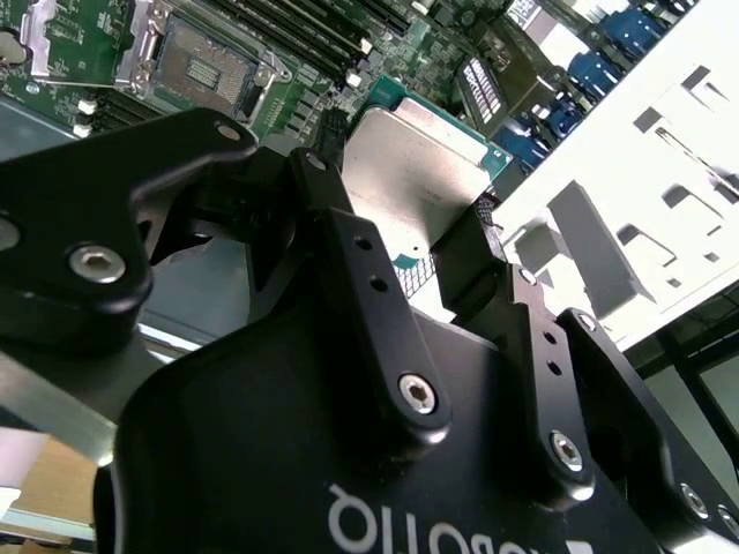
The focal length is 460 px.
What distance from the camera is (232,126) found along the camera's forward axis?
11.0 cm

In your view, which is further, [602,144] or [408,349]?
[602,144]

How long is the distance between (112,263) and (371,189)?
0.10 m

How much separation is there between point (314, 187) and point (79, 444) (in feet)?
0.22

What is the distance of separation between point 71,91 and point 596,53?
33.0cm

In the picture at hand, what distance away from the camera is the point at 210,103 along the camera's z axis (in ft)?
1.05

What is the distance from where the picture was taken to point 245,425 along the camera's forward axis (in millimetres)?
61

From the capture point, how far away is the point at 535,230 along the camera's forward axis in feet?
1.32

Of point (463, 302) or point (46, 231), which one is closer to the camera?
point (46, 231)

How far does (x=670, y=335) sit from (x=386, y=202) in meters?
1.80

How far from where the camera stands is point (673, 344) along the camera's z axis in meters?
1.55

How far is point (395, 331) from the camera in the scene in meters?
0.08

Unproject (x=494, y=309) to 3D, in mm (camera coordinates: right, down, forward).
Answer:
(33, 9, 118)

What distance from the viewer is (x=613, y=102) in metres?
0.17

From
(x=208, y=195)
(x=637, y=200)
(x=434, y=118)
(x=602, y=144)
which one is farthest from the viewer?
(x=637, y=200)

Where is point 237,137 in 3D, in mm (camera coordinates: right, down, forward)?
(-31, -32, 108)

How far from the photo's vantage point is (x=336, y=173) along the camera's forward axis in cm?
11.5

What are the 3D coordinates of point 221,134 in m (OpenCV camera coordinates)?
(-0.034, -0.033, 0.105)

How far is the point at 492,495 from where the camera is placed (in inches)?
2.80

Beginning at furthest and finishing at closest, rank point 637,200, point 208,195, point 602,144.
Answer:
point 637,200
point 602,144
point 208,195

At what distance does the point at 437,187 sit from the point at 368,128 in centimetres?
3.0

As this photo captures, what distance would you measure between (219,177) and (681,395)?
1.90 metres
